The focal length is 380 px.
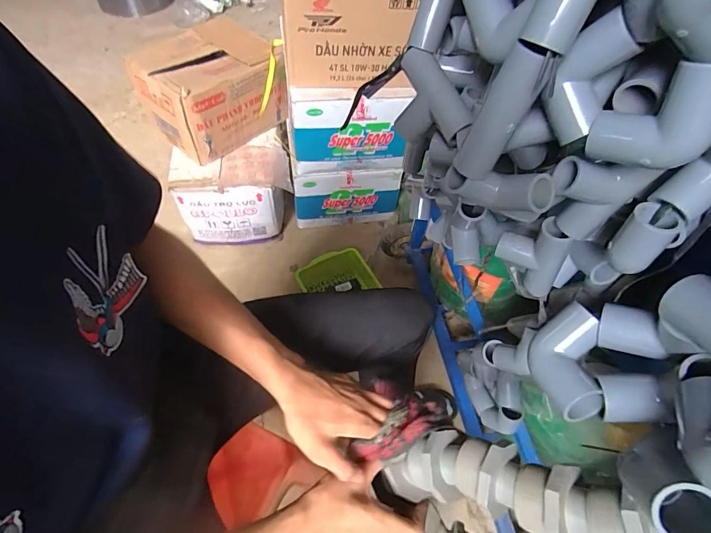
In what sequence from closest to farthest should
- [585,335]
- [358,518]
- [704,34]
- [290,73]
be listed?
[704,34]
[585,335]
[358,518]
[290,73]

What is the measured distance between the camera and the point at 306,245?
1315mm

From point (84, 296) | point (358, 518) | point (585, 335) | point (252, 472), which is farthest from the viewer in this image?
point (252, 472)

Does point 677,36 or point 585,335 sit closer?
point 677,36

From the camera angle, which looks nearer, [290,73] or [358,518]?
[358,518]

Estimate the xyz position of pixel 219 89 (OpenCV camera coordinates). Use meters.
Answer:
(-0.362, -0.472, 1.018)

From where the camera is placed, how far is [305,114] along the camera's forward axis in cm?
98.8

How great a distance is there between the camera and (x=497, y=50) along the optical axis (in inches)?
9.64

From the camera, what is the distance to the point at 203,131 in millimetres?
1060

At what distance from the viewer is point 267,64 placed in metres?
1.090

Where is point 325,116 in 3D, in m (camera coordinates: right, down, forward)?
(-0.077, -0.392, 1.000)

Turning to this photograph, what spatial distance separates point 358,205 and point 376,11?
0.570 m

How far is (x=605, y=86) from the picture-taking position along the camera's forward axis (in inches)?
9.74

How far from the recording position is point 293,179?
117.4 cm

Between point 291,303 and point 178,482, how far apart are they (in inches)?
10.09

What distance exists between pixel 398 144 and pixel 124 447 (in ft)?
3.309

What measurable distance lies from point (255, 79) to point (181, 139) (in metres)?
0.275

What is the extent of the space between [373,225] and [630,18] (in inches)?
47.30

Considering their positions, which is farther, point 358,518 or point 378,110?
point 378,110

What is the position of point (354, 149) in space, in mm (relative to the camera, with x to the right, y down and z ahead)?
(-4, -338, 1104)

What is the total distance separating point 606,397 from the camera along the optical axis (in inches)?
12.69

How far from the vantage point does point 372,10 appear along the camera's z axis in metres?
0.854

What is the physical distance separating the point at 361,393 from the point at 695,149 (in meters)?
0.388
